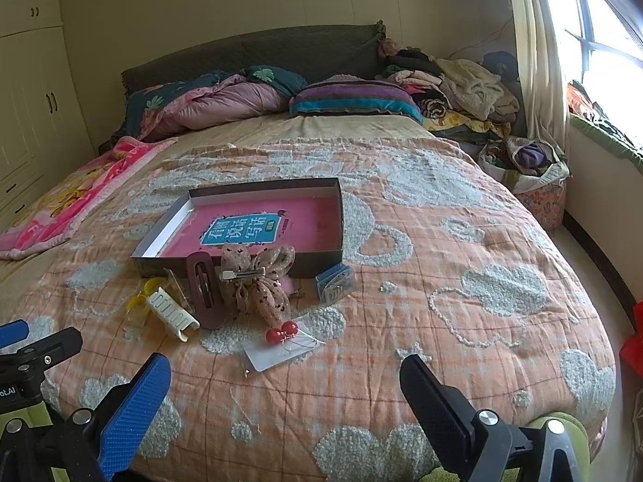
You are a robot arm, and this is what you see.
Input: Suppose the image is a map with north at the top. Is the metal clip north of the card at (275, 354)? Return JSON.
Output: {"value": "yes"}
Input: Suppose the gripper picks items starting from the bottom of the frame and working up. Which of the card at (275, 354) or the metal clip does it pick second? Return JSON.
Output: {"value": "the metal clip"}
